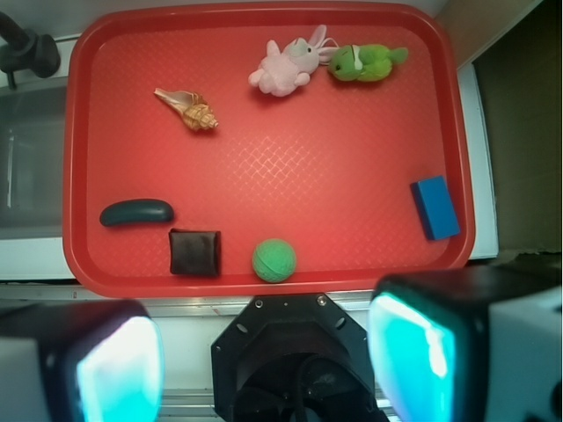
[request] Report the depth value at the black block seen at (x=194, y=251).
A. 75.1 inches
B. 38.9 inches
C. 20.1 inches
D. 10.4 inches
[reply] D. 10.4 inches
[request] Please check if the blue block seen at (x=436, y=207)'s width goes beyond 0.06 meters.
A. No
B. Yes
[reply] A. No
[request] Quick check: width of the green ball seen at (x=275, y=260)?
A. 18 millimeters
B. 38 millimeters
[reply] B. 38 millimeters
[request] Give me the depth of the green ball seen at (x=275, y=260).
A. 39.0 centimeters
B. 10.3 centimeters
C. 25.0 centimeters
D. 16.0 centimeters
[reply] C. 25.0 centimeters
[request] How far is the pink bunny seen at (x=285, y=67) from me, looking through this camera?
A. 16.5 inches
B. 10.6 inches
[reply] B. 10.6 inches
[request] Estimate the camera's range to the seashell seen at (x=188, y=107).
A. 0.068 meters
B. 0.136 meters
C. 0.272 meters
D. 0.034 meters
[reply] C. 0.272 meters
